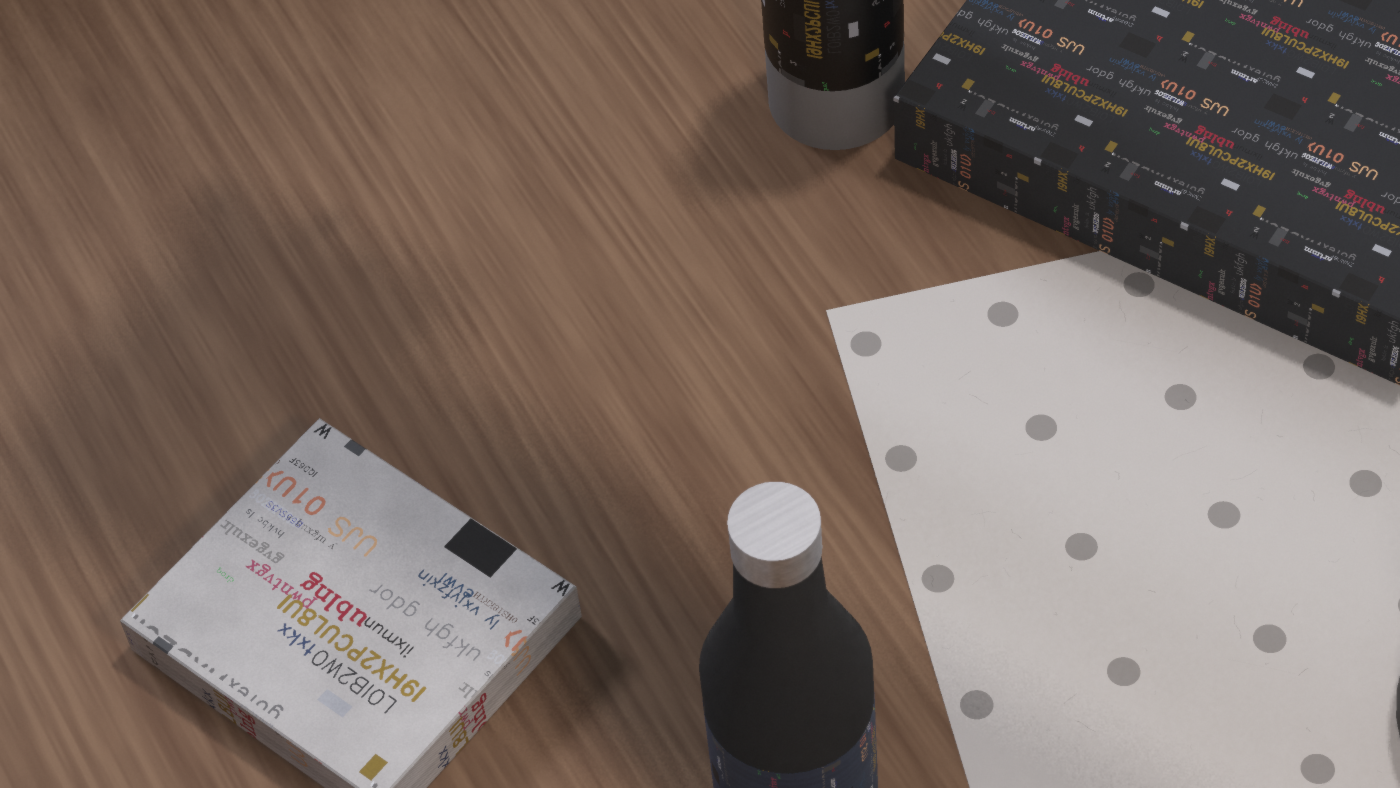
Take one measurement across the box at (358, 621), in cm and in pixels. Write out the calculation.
Physical span ≈ 13.8 cm
Endpoints: (218, 521), (490, 715)
Apparent span = √((490 - 218)² + (715 - 521)²) = 334 px
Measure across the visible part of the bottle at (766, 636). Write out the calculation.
Physical span ≈ 5.4 cm
Endpoints: (705, 639), (864, 633)
Apparent span = √((864 - 705)² + (639 - 633)²) = 159 px
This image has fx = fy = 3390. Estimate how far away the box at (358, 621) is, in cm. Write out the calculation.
Distance = focal length · physical span / apparent span = 3390 · 13.8 / 334 = 140.1 cm
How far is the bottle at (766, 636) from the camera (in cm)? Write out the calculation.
Distance = focal length · physical span / apparent span = 3390 · 5.4 / 159 = 115.1 cm
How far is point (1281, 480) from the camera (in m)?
1.36
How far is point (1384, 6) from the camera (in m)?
1.44
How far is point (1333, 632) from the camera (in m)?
1.32
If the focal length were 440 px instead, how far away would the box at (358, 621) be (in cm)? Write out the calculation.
Distance = focal length · physical span / apparent span = 440 · 13.8 / 334 = 18.2 cm
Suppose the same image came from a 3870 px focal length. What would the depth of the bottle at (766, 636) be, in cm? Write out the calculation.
Distance = focal length · physical span / apparent span = 3870 · 5.4 / 159 = 131.4 cm
